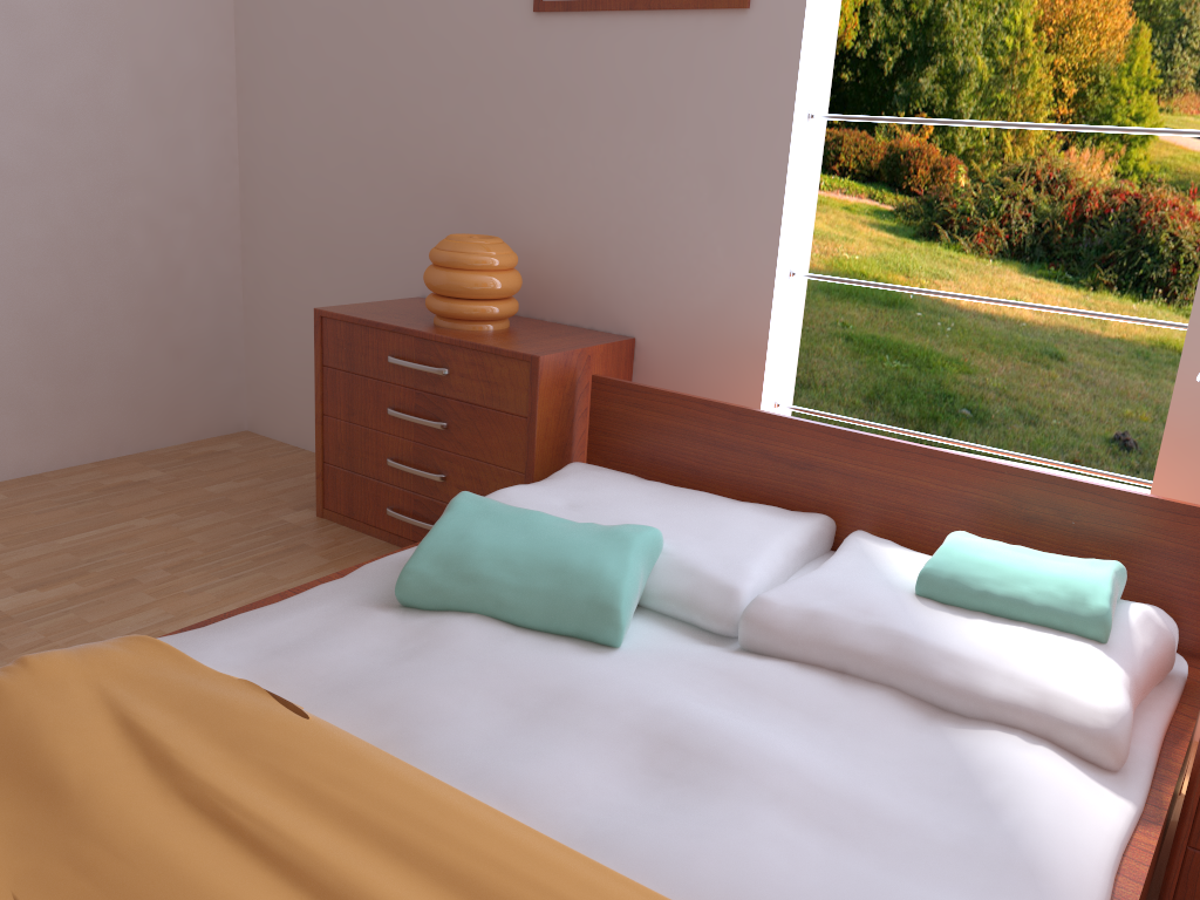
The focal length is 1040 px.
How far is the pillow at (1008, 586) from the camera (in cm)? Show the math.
Edges: (929, 558), (1116, 605)
True span: about 34.0 cm
Span in the image = sqrt((1116 - 929)^2 + (605 - 558)^2) = 193 px
Distance = focal length * true span / span in the image = 1040 * 34.0 / 193 = 183.2 cm
